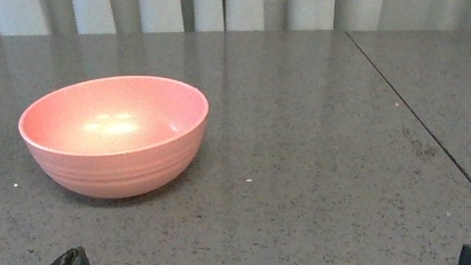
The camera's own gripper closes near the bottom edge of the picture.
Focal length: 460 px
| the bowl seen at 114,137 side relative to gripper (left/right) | left |
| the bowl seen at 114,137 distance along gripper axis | 26.9 cm |
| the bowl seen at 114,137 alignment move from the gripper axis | 10.2 cm left, then 11.3 cm down |
